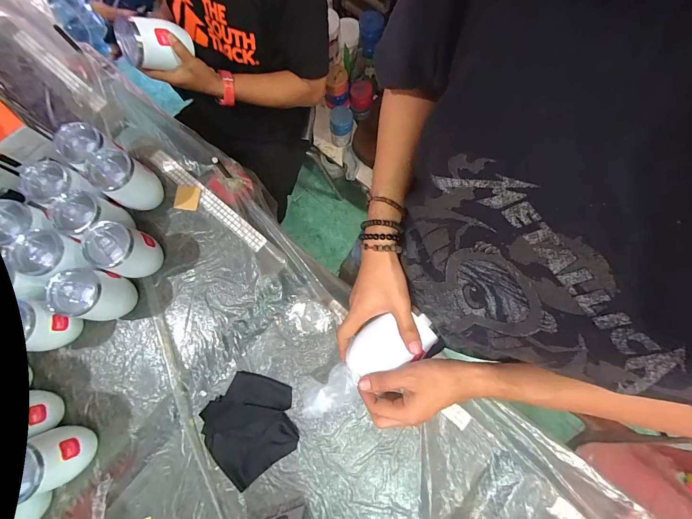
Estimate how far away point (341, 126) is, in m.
1.243
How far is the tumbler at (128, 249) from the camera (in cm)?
56.3
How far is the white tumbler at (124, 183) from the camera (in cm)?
59.1
